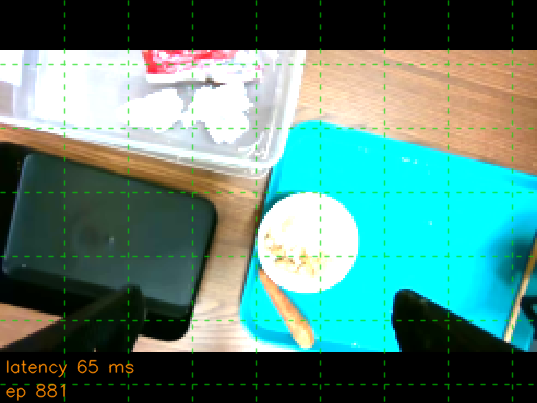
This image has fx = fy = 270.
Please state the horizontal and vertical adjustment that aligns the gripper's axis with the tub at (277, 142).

Right: 0.8 centimetres, up: 1.0 centimetres.

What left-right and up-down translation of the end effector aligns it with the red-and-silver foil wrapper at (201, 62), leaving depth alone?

Left: 7.4 centimetres, up: 7.8 centimetres.

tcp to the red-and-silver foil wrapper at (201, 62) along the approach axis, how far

26.3 centimetres.

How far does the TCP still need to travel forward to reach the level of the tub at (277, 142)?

18.1 centimetres.

